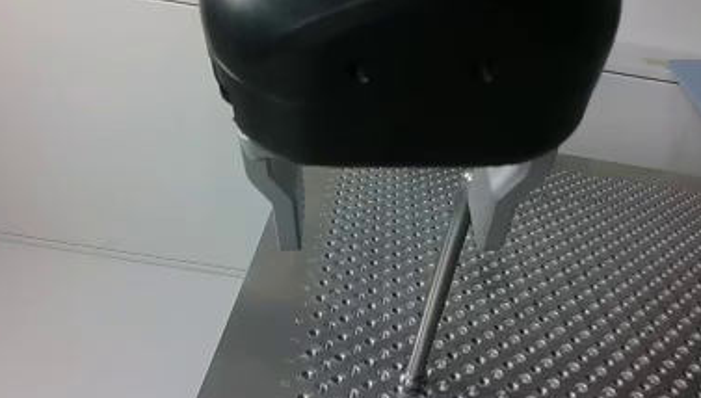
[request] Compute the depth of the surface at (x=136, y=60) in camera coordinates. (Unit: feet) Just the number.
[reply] 4
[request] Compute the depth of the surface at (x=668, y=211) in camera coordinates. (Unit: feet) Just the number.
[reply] 2
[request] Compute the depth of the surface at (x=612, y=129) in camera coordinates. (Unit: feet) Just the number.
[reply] 4
